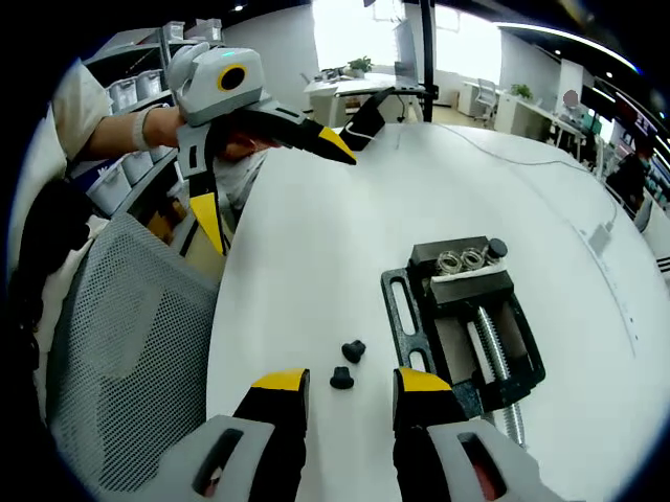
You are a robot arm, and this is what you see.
What distance is the vise located at <462, 302> from the camera at, in cm? Digits only.
Answer: 15.0
how about the point at <272, 271>, is it farther than 10 centimetres from the camera
Answer: yes
Find the depth of the point at <338, 179>. Use cm. Digits only.
Answer: 34.5
Which lies at the greater depth: the point at <481, 119> or the stoppers located at <341, 379>?
Answer: point at <481, 119>
Find the distance between the point at <245, 259> and the camera. Use cm. Digits only.
Answer: 25.5
